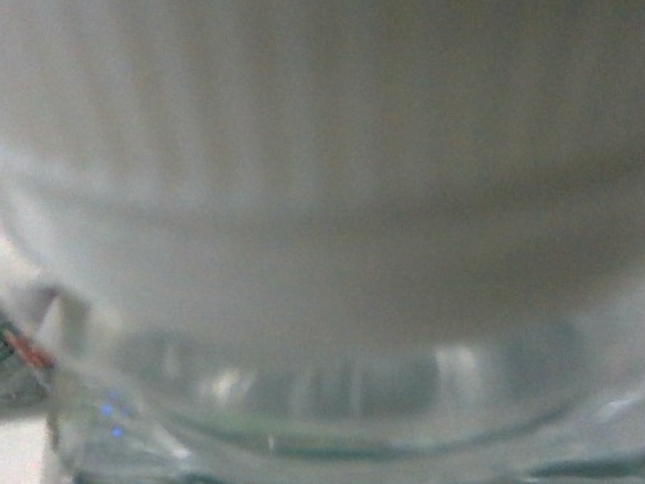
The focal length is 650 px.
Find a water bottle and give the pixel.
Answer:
[370,147]

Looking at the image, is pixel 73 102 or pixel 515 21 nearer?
pixel 515 21

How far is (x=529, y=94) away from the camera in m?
0.187

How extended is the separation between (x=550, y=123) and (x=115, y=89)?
130 millimetres

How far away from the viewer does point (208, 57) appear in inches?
7.33

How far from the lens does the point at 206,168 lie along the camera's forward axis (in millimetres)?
200

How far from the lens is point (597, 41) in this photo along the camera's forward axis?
0.181m

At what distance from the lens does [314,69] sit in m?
0.184

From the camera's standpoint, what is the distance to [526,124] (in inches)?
7.51

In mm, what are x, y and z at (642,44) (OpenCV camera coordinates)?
(89, -55, 184)

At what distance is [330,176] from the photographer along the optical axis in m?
0.198

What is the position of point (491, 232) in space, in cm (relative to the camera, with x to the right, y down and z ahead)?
(5.2, -0.3, 20.5)

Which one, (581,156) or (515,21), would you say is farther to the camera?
(581,156)

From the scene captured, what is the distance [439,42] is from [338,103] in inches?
1.30

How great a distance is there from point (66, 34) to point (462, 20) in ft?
0.375

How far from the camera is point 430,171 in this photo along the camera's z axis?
19.3 centimetres

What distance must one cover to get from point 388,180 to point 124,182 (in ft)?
0.290
